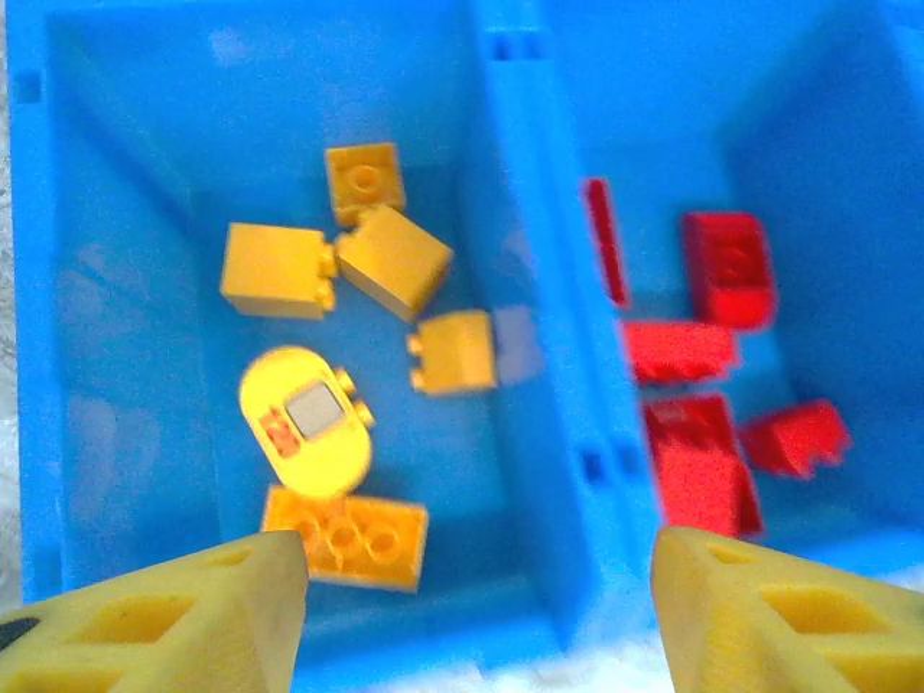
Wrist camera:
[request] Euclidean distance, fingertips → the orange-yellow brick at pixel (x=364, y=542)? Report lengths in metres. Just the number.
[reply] 0.146
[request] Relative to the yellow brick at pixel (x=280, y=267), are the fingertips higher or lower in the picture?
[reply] lower
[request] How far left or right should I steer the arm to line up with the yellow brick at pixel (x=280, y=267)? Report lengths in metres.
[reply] left by 0.083
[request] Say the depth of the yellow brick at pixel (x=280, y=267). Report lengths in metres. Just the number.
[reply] 0.239
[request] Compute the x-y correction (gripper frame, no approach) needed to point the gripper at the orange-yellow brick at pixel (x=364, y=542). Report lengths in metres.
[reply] left by 0.044, down by 0.096
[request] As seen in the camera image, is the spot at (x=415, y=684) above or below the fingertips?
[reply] below
